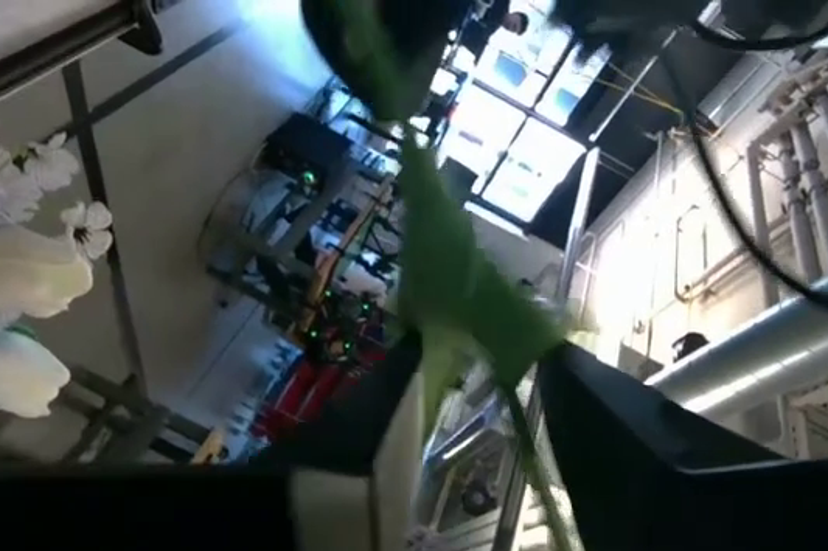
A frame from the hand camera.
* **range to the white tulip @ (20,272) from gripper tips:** 19 cm
